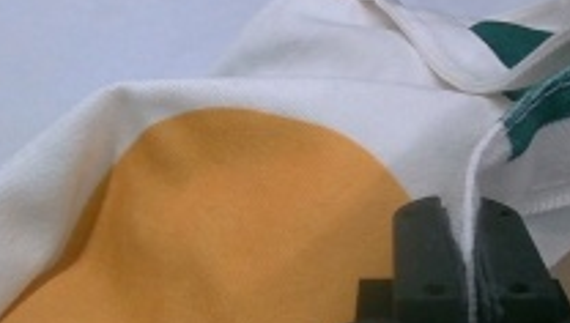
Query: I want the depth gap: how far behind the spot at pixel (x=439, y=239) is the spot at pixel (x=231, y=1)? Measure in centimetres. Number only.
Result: 29.7
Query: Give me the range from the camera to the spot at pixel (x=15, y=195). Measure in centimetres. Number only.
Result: 18.5
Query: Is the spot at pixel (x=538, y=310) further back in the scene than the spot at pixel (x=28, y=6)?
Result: no
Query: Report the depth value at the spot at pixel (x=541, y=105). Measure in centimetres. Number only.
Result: 12.6
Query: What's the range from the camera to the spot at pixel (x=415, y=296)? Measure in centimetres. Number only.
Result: 7.4
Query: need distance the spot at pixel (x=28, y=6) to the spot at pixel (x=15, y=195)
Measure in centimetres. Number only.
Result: 21.5
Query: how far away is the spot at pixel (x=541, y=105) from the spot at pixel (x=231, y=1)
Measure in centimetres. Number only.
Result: 28.6
